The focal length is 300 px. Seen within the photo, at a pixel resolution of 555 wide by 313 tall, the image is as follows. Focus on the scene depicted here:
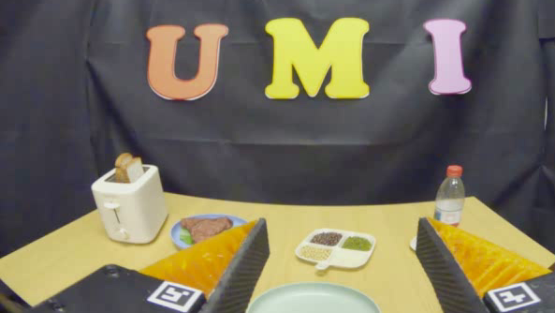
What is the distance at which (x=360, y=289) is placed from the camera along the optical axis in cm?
51.4

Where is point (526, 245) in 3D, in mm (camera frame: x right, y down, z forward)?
(535, 283, 495)

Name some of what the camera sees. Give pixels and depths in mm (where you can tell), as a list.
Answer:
- white toaster [129,204]: 620 mm
- clear water bottle [449,199]
- blue plate [182,238]: 679 mm
- small white divided dish [336,249]: 648 mm

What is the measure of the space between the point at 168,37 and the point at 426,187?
114.7 cm

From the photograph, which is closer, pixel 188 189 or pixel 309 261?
pixel 309 261

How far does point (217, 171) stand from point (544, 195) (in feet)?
4.098

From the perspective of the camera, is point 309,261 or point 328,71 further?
point 328,71

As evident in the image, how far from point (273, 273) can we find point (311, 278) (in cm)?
7.8

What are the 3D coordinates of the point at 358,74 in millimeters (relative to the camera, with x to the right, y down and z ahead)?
(273, -317, 963)

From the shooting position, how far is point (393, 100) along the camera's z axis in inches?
37.69

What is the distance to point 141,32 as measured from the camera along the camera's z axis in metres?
1.004

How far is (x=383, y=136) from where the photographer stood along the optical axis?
3.224 ft

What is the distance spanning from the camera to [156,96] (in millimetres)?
1047

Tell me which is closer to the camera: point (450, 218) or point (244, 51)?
point (450, 218)

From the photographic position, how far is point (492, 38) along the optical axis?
32.59 inches

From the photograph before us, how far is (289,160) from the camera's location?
3.428 ft

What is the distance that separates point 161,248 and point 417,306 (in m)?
0.555

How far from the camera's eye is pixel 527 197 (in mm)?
888
